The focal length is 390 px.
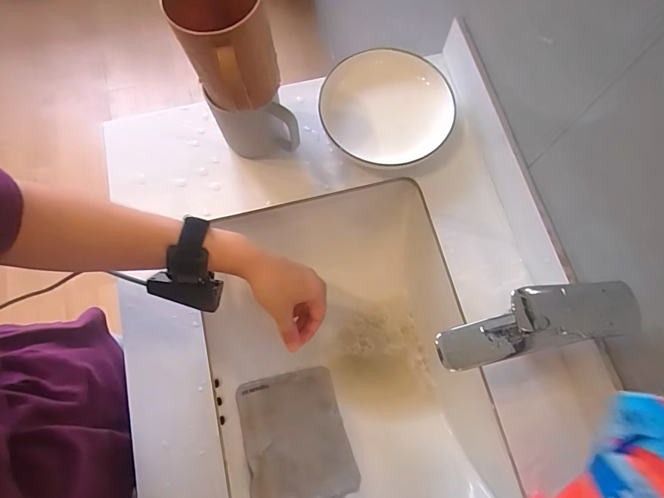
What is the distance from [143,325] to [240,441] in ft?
0.590

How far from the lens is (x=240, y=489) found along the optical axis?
0.432m

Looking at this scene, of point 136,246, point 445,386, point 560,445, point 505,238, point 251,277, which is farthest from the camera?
point 445,386

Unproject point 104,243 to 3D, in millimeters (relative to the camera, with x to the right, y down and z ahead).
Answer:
(-193, -5, 328)

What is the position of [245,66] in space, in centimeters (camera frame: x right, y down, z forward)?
(-7.8, -16.6, 35.2)

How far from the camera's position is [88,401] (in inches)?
15.27

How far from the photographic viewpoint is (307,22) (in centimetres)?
166.7

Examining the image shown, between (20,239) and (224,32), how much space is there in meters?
0.228

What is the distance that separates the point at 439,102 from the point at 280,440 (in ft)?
1.589

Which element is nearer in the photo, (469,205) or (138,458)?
(138,458)

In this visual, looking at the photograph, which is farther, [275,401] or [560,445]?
[275,401]

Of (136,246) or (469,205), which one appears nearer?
(136,246)

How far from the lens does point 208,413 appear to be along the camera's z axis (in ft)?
1.400

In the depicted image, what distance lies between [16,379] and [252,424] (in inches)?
9.80

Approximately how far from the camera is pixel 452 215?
49.7cm

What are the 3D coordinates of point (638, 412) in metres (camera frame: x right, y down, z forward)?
(0.225, 0.120, 0.284)

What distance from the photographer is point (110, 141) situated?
521 millimetres

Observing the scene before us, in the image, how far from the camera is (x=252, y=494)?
44.5 centimetres

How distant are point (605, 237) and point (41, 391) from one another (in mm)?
754

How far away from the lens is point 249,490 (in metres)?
0.443

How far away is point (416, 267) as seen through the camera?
57.6 cm

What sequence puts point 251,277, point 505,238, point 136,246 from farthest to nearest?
point 505,238 > point 251,277 > point 136,246

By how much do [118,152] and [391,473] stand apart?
0.559 meters
